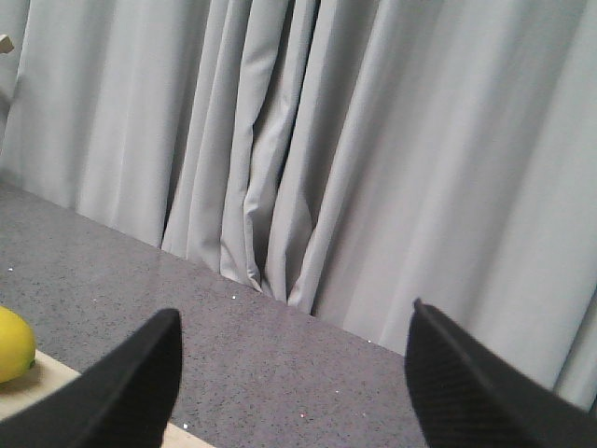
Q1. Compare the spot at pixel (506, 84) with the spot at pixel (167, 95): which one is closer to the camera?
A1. The spot at pixel (506, 84).

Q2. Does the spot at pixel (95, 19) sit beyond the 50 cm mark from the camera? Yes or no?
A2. Yes.

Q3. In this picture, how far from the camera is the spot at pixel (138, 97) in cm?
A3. 74.5 cm.

